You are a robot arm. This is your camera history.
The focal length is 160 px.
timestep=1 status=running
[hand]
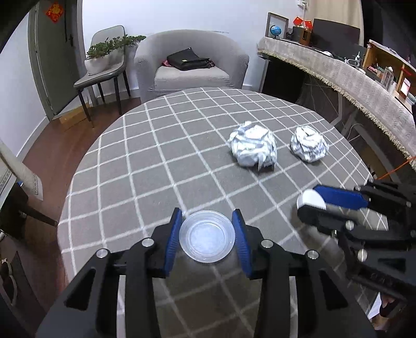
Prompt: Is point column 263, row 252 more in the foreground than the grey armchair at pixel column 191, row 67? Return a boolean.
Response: true

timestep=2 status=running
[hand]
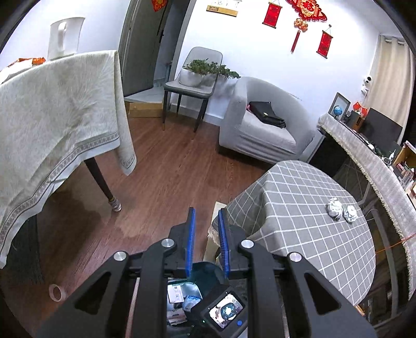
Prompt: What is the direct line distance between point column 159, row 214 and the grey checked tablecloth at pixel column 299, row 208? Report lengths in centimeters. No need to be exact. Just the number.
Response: 67

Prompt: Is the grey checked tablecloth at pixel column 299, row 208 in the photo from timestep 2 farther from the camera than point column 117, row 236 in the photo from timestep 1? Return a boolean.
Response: true

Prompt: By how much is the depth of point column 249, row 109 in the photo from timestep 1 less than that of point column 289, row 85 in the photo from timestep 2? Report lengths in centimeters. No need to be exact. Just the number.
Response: 106

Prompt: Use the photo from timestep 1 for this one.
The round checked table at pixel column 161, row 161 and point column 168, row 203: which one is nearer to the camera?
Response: point column 168, row 203

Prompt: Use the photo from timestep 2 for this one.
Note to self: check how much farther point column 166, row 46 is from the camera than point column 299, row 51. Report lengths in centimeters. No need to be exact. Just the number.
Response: 109

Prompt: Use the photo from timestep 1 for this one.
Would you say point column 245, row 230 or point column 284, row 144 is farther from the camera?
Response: point column 284, row 144

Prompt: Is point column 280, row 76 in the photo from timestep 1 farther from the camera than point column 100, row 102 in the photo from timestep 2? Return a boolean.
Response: true

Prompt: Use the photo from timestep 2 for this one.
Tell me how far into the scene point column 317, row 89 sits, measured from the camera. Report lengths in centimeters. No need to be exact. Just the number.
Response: 125

